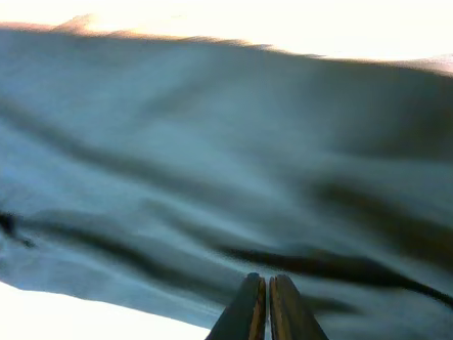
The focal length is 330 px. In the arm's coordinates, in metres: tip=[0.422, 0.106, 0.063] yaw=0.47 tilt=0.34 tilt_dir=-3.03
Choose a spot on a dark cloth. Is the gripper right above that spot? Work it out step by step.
Dark cloth: at (247, 172)
Spot straight below the gripper: (313, 200)
Offset right in the picture ≈ -0.034 m
Offset up in the picture ≈ 0.010 m
Picture right, in the arm's axes = (cos(yaw), sin(yaw)) = (cos(0.47), sin(0.47)) = (0.892, 0.453)
Picture up, in the arm's axes = (-sin(yaw), cos(yaw)) = (-0.453, 0.892)
Move = offset right × picture right + offset up × picture up = -0.034 × (0.892, 0.453) + 0.010 × (-0.453, 0.892) = (-0.035, -0.006) m
Goal = tip + move = (0.422, 0.106) + (-0.035, -0.006) = (0.387, 0.100) m
Distance to move = √((-0.035)² + (-0.006)²) = 0.036 m
Lined up (within 0.02 m)? 0.036 ≥ 0.02, so no
